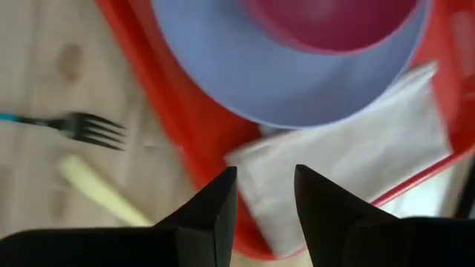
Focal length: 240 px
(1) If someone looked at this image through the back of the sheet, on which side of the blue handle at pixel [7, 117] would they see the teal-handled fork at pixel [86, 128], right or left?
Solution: left
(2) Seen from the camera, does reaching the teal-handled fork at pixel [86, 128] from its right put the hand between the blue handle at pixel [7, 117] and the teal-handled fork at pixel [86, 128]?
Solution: no
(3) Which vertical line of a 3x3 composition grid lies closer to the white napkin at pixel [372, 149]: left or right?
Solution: right
